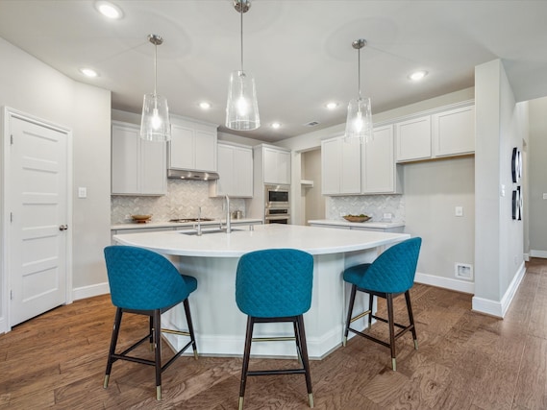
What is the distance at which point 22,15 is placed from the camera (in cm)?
212

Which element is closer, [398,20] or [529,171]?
[398,20]

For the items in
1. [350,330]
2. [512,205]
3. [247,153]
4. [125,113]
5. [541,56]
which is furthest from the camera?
[247,153]

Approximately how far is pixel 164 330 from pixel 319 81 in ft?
10.1

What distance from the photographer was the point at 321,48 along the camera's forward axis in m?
2.62

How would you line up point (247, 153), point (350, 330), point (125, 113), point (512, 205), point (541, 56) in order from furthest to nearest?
point (247, 153), point (125, 113), point (512, 205), point (541, 56), point (350, 330)

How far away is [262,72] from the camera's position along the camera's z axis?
3.08 metres

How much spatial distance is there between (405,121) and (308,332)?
3.31m

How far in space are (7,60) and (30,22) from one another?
0.55 meters

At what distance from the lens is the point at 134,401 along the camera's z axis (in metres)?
1.59

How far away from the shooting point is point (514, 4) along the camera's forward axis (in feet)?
6.74

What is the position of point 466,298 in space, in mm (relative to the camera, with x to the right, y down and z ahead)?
(2362, 1142, 3421)

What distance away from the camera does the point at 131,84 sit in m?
3.33

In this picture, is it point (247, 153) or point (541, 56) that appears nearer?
point (541, 56)

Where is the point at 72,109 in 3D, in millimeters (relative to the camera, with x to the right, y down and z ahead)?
(-2391, -1131, 3205)

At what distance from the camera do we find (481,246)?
2.96 m

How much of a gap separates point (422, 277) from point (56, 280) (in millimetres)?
4730

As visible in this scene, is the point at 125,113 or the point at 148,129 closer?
the point at 148,129

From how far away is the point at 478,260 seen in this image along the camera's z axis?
2.99 meters

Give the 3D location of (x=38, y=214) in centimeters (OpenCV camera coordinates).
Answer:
(-246, 10, 281)

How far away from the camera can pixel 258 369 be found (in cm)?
191

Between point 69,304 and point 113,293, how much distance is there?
213cm

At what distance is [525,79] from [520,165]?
4.28 feet
